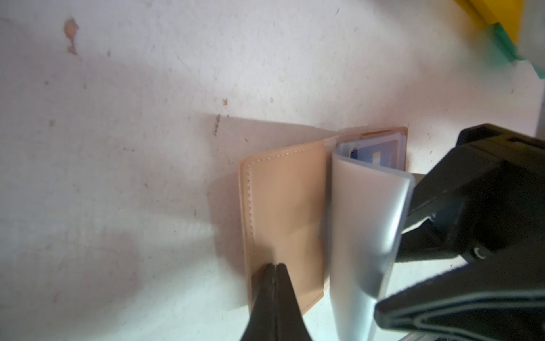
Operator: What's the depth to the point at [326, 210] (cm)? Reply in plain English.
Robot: Somewhere near 11.5 cm.
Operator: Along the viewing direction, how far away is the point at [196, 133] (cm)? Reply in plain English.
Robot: 8.8 cm.
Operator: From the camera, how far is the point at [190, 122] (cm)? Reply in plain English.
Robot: Roughly 8.6 cm.
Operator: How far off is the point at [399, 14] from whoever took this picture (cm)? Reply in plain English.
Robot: Somewhere near 13.4 cm.
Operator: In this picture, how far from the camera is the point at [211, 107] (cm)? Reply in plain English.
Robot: 8.8 cm.
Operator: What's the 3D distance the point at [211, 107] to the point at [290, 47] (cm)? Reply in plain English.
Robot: Around 5.1 cm, point to point.
